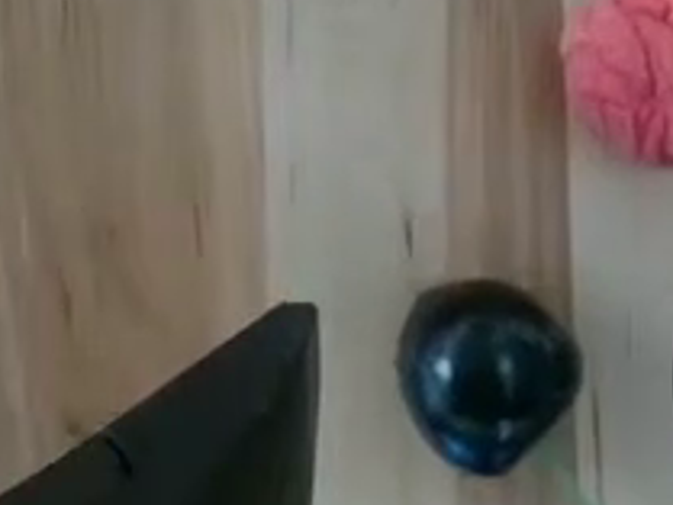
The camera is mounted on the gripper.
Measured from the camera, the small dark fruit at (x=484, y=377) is 13.3 centimetres away.
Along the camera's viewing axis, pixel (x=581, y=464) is 14.8 centimetres out.
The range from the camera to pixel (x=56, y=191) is 14.1 centimetres.
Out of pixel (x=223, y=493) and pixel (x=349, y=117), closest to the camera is pixel (x=223, y=493).
